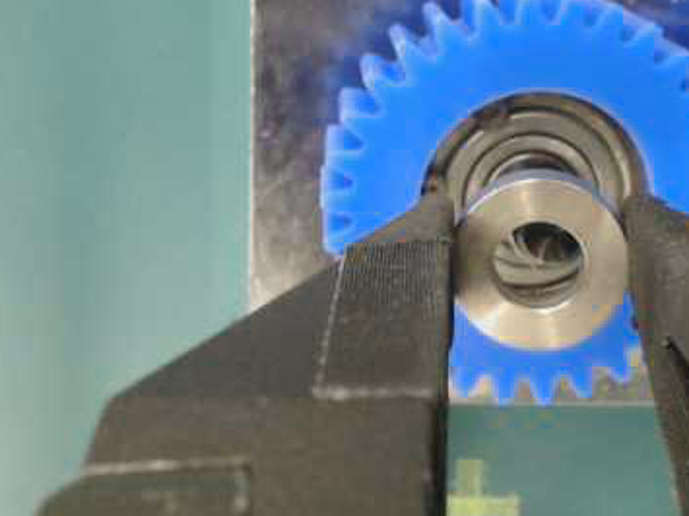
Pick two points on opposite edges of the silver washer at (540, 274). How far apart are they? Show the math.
Physical span ≈ 2.4 cm
Opposite edges: (540, 171), (540, 350)
Span in the image = 350 - 171 = 179 px
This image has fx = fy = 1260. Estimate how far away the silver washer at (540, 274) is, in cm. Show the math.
Distance = focal length · physical span / span in the image = 1260 · 2.4 / 179 = 16.9 cm
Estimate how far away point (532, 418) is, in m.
0.27
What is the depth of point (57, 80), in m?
0.25
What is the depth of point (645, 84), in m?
0.19
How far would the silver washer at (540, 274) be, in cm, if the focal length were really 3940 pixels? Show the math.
Distance = focal length · physical span / span in the image = 3940 · 2.4 / 179 = 52.8 cm
